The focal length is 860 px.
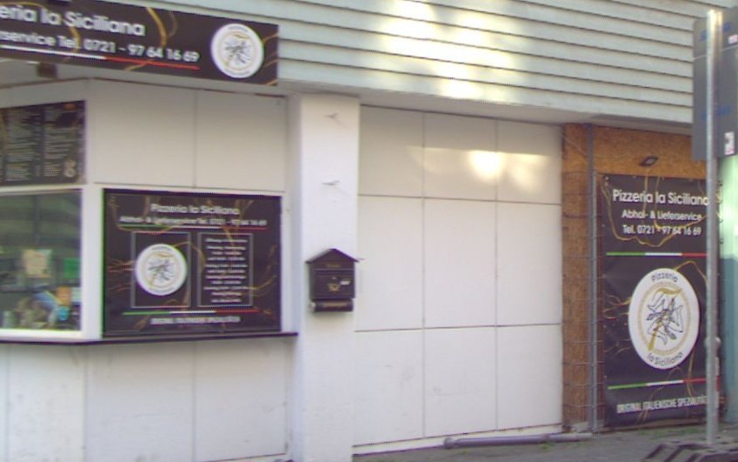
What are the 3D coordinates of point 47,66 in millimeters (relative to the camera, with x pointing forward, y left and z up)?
(6754, 2362, 1174)

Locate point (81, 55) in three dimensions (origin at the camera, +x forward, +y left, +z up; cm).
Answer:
(637, 200, 119)

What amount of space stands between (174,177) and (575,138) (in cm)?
388

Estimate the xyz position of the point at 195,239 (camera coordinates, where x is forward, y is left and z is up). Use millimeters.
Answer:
(7042, 1360, -68)

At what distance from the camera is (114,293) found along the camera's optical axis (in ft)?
22.4

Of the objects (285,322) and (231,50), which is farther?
(285,322)

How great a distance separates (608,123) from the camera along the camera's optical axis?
860cm

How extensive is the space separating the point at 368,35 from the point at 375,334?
248 cm

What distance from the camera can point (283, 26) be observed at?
6732mm

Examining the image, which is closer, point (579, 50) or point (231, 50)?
point (231, 50)

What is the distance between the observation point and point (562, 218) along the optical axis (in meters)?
8.37

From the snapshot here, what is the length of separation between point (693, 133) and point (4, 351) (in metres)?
5.37

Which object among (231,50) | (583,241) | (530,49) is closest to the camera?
(231,50)

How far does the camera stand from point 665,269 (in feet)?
28.3

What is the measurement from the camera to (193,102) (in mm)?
7100

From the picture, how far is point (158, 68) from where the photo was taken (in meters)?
6.83

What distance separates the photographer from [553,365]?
8.37 meters

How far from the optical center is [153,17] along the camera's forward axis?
6.39m

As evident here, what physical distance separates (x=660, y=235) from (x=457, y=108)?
2.53 meters

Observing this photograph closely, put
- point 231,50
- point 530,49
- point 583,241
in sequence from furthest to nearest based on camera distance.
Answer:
1. point 583,241
2. point 530,49
3. point 231,50

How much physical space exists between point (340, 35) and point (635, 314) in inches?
159

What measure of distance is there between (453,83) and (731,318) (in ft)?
13.6

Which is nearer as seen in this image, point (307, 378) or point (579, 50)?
point (307, 378)
